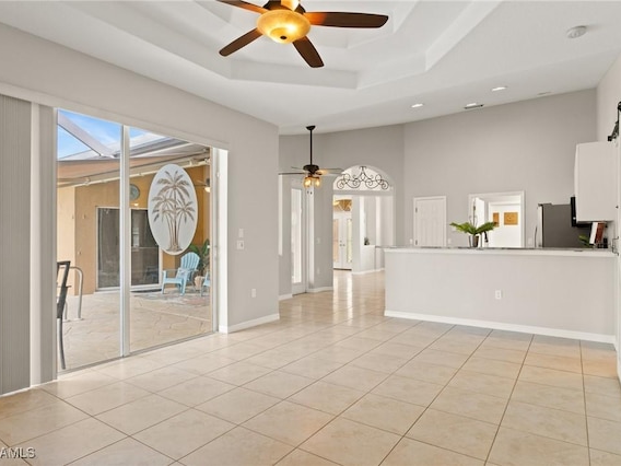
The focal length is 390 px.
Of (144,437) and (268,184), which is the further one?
(268,184)

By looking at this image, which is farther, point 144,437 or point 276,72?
point 276,72

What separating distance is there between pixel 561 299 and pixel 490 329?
0.93 m

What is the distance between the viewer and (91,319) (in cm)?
387

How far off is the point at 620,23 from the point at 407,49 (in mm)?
1833

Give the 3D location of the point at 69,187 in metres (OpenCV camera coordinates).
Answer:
(-2.24, -0.42, 3.63)

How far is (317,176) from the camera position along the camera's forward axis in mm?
7516

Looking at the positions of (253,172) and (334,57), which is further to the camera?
(253,172)

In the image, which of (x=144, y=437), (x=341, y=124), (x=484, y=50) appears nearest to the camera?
(x=144, y=437)

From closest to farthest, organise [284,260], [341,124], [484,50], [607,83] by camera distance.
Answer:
[484,50] < [607,83] < [341,124] < [284,260]

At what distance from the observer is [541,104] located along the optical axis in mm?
6543

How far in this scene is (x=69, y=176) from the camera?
3626 mm

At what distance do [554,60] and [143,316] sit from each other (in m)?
5.14

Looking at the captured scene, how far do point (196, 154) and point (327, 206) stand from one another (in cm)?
467

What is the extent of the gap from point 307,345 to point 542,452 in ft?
8.57

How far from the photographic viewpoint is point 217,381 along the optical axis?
11.1ft

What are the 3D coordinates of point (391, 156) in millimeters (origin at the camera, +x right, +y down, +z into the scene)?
(1764, -1647, 8490)

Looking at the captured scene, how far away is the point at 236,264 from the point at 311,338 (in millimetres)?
1406

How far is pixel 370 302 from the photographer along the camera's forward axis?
734cm

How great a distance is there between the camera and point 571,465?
6.98 ft

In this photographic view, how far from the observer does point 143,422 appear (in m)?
2.62

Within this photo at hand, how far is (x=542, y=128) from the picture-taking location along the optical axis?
655 centimetres

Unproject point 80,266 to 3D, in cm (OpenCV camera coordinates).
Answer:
(-219, 32, 372)
